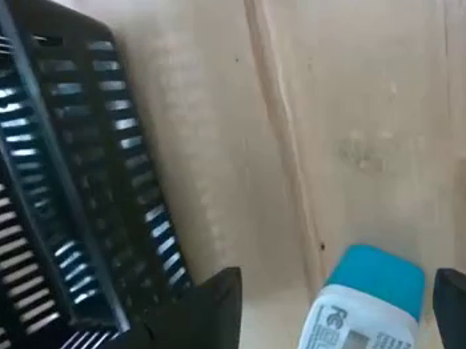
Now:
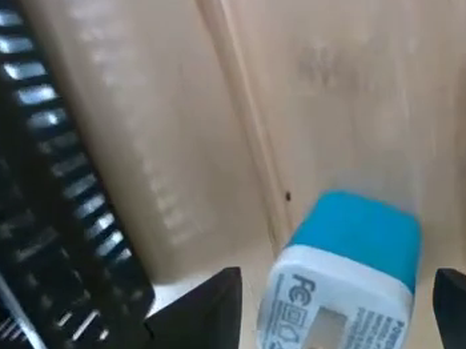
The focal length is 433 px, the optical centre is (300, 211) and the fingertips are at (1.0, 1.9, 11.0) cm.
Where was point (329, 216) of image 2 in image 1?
[356, 263]
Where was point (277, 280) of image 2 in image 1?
[318, 309]
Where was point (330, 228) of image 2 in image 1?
[357, 272]
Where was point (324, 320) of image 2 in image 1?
[352, 340]
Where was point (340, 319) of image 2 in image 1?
[364, 339]
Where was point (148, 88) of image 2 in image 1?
[220, 158]
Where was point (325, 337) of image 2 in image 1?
out of view
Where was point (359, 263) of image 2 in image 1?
[379, 299]
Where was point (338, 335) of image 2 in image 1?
out of view
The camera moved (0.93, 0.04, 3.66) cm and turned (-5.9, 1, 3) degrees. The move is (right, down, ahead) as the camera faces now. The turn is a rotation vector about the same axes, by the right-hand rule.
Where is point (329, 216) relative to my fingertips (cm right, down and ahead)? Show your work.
Same point in image 1: (356, 263)
Lens distortion: small
Without the rotation = (356, 263) rotated by (5.9, -1, -3) degrees = (349, 215)
Disparity in x = 349 − 329 = 20 px
Pixels from centre = 349 − 300 = 49 px
Depth = (focal length × move right − pixels from centre × move ahead) / disparity = (433 × 0.93 − 49 × 3.66) / 20 = (402.69 − 179.34) / 20 = 223.35 / 20 = 11.2 cm
Right of the camera = (x − centre x) × depth / focal length = (329 − 300) × 11.2 / 433 = 0.8 cm
Down from the camera = (y − centre y) × depth / focal length = (216 − 211) × 11.2 / 433 = 0.1 cm
Offset = (right, down, depth) − fingertips = (0.8, 0.1, 11.2) − (1.0, 1.9, 11.0) = (-0.2, -1.8, 0.2) cm
Would the fingertips close on that exact spot? maybe
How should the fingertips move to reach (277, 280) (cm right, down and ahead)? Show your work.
Same point in image 1: (318, 309)
Lens distortion: small
Without the rotation = (318, 309) rotated by (5.9, -1, -3) degrees = (314, 262)
Disparity in x = 314 − 277 = 37 px
Pixels from centre = 314 − 300 = 14 px
Depth = (focal length × move right − pixels from centre × move ahead) / disparity = (433 × 0.93 − 14 × 3.66) / 37 = (402.69 − 51.24) / 37 = 351.45 / 37 = 9.5 cm
Right of the camera = (x − centre x) × depth / focal length = (277 − 300) × 9.5 / 433 = -0.5 cm
Down from the camera = (y − centre y) × depth / focal length = (280 − 211) × 9.5 / 433 = 1.5 cm
Offset = (right, down, depth) − fingertips = (-0.5, 1.5, 9.5) − (1.0, 1.9, 11.0) = (-1.5, -0.4, -1.5) cm
Would the fingertips close on that exact spot? yes
